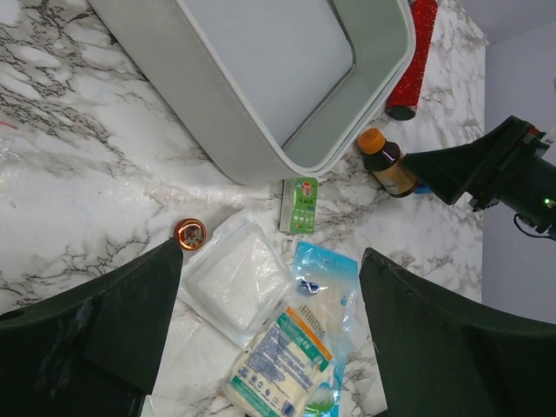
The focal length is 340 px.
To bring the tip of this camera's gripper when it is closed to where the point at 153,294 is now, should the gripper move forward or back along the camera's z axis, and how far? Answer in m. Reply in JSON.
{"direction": "back", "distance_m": 0.030}

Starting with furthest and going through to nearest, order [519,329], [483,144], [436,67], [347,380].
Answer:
[436,67] → [347,380] → [483,144] → [519,329]

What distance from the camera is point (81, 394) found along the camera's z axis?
7.9 cm

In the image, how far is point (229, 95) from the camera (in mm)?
214

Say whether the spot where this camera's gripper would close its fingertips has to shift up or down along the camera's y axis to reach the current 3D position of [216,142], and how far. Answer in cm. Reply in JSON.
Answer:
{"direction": "up", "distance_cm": 7.3}

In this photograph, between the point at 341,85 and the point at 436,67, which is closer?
the point at 341,85

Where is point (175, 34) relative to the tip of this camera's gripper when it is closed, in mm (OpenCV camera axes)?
(-57, -125, 53)

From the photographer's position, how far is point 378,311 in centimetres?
11.9

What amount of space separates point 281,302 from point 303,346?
0.050m

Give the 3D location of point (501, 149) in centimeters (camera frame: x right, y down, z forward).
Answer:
(21.0, -6.0, 32.0)

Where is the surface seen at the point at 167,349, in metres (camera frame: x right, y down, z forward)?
(-0.089, 0.107, 0.265)

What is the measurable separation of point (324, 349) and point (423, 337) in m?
0.297

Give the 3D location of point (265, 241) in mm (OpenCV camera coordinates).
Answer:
(-14, 26, 307)

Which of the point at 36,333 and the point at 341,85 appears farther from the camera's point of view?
the point at 341,85

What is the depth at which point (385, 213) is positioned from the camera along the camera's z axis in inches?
18.53

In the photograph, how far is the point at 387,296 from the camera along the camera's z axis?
10.8 centimetres

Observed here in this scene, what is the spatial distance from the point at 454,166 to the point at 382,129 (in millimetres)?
138

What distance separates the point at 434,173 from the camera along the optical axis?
1.223 feet

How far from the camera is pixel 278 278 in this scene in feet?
1.042

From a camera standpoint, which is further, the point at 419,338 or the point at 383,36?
the point at 383,36

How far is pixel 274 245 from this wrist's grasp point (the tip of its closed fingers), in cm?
18.9

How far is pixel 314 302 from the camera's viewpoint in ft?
1.187

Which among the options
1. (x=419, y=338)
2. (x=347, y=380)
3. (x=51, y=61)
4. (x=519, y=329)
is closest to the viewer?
(x=519, y=329)

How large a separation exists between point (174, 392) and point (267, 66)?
0.297 meters

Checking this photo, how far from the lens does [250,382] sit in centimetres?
30.2

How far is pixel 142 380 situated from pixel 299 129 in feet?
0.944

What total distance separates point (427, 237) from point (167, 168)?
1.459 ft
